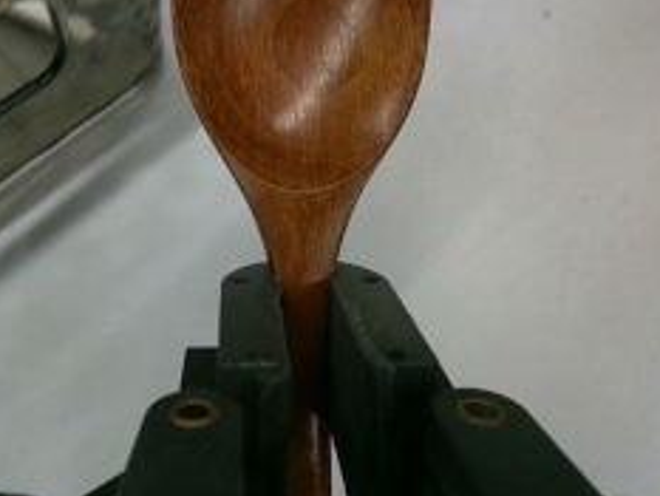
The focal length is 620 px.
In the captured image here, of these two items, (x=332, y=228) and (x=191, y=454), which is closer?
(x=191, y=454)

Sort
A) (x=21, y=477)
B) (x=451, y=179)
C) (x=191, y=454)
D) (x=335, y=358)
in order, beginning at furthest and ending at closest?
(x=451, y=179) → (x=21, y=477) → (x=335, y=358) → (x=191, y=454)

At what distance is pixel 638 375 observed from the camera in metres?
0.190

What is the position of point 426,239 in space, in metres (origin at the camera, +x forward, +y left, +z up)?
(0.189, -0.028, 0.002)

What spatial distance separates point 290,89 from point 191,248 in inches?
3.85

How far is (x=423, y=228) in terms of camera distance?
19.0 centimetres

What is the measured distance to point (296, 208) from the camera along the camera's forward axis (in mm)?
85

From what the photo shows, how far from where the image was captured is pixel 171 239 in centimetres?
17.2

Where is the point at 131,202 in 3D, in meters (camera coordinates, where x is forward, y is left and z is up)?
(0.173, 0.058, 0.013)

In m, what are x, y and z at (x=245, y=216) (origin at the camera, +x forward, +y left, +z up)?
(0.179, 0.025, 0.009)

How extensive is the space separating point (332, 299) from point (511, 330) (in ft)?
0.366

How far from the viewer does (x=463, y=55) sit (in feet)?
0.693

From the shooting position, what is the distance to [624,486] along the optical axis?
0.179m

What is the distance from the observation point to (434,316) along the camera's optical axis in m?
0.182

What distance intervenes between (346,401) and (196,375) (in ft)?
0.068

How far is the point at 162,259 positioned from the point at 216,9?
10.1cm

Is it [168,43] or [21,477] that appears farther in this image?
[168,43]

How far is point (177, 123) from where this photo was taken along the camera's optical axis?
184mm

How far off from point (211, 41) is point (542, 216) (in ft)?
0.471

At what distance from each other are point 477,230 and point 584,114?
58mm

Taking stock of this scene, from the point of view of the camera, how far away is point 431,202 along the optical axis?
0.193 m

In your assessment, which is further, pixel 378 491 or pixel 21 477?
pixel 21 477

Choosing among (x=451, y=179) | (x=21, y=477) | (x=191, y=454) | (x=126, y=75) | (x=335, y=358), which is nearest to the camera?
(x=191, y=454)
